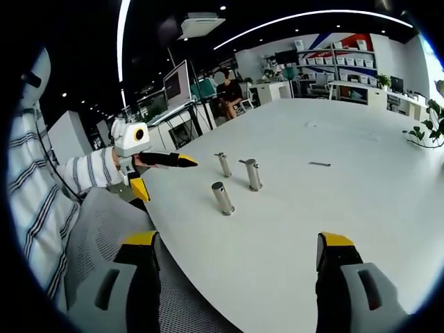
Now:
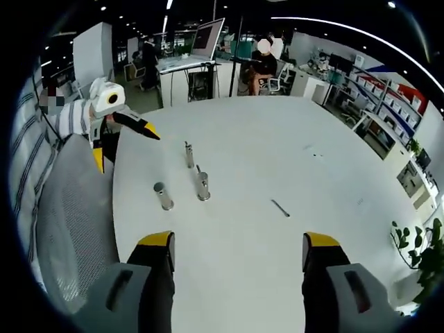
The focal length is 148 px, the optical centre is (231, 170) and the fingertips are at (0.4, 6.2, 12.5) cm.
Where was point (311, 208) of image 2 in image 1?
[340, 153]
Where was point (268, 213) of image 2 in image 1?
[314, 171]
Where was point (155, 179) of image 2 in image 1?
[202, 198]
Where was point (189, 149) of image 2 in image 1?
[223, 156]
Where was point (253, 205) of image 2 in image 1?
[299, 172]
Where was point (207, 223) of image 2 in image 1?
[273, 203]
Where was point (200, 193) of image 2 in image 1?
[252, 184]
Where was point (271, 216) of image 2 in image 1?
[317, 171]
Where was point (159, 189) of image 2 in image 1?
[219, 186]
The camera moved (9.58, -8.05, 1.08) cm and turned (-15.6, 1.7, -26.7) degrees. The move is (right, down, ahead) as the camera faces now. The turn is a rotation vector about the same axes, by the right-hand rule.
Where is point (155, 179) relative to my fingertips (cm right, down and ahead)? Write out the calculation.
Match in image 1: (202, 198)
Lens distortion: too large to triangulate
Estimated depth ≈ 30.7 cm
Right of the camera ≈ -17.3 cm
Down from the camera ≈ 2.0 cm
Offset = (right, down, depth) − fingertips = (-17.3, 2.0, 30.7) − (0.4, 6.2, 12.5) = (-17.7, -4.2, 18.2) cm
If I closed now, would that point be between the fingertips? no
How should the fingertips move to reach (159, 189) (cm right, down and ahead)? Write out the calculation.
Match in image 1: (219, 186)
Lens distortion: too large to triangulate
Estimated depth ≈ 21.8 cm
Right of the camera ≈ -11.5 cm
Down from the camera ≈ 3.0 cm
Offset = (right, down, depth) − fingertips = (-11.5, 3.0, 21.8) − (0.4, 6.2, 12.5) = (-11.9, -3.2, 9.3) cm
If I closed now, would that point be between the fingertips? no
